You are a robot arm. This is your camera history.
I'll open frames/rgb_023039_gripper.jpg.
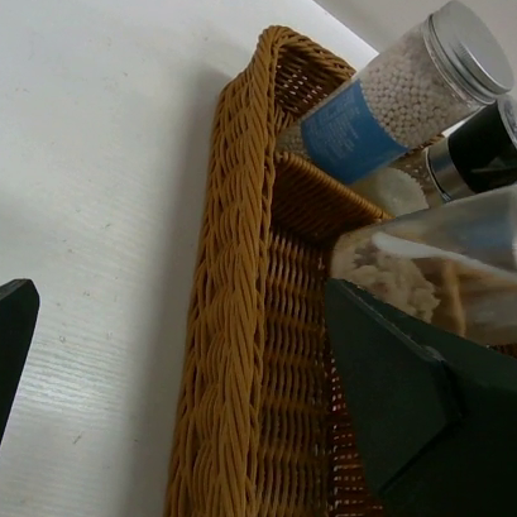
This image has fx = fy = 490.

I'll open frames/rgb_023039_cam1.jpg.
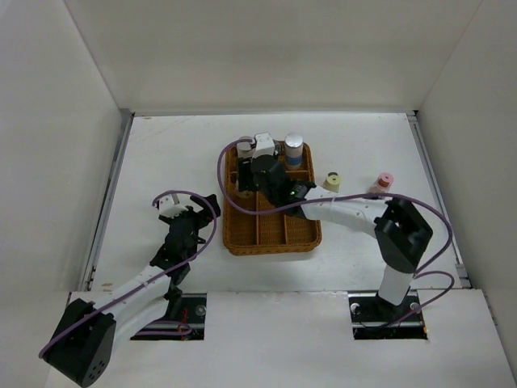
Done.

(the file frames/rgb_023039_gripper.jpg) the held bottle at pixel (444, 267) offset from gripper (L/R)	right 11 cm
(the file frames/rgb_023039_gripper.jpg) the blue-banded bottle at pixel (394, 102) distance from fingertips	19 cm
